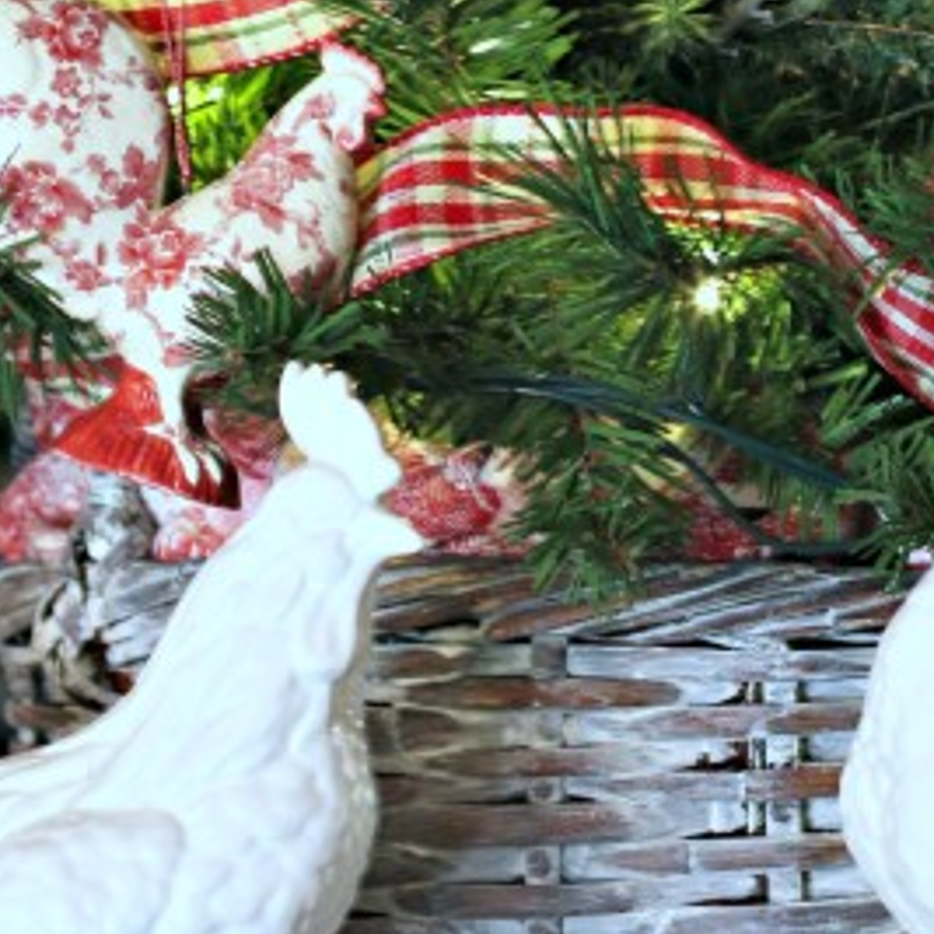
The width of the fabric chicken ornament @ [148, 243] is 0.1 meters.
